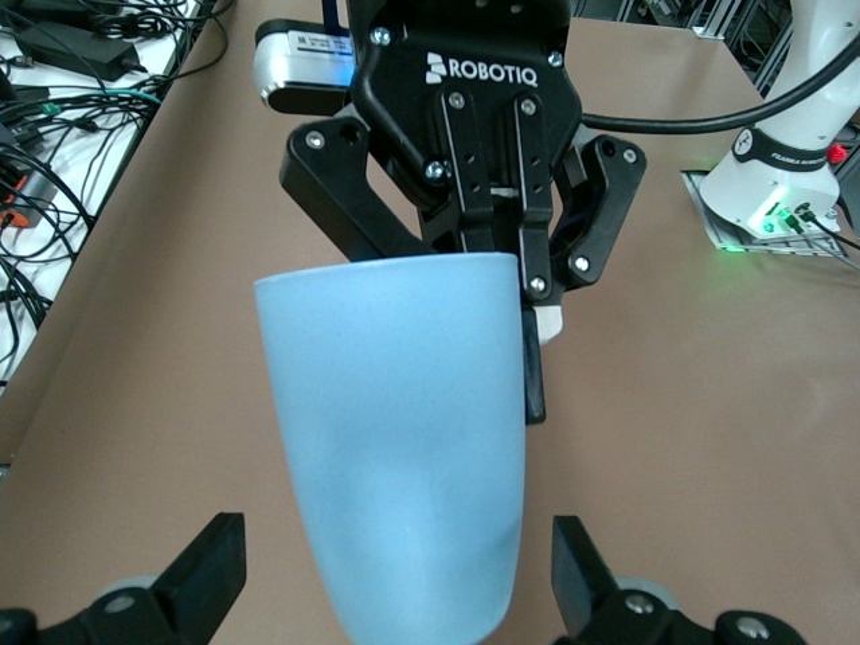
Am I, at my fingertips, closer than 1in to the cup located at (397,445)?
No.
